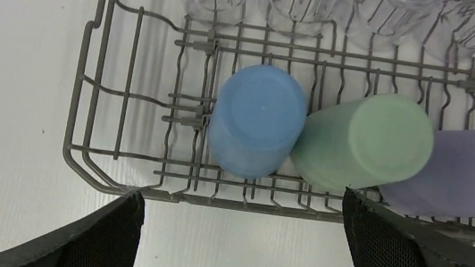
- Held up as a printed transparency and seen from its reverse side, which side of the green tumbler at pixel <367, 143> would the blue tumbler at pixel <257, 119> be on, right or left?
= right
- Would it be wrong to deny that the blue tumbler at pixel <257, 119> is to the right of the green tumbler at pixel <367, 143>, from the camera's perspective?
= no
